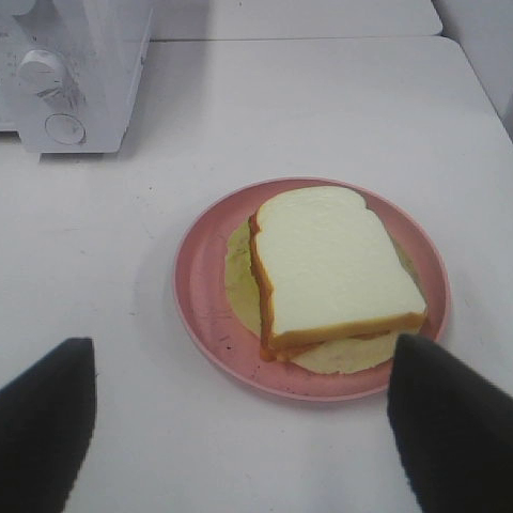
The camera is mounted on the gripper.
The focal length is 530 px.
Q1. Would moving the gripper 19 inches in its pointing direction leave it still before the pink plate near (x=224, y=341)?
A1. No.

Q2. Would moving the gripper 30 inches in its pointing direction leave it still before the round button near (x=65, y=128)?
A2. No.

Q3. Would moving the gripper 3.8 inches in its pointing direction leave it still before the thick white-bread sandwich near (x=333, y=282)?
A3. Yes.

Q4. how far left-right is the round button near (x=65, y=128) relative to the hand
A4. That's 15.8 centimetres to the left.

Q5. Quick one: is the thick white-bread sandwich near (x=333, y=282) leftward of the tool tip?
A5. No.

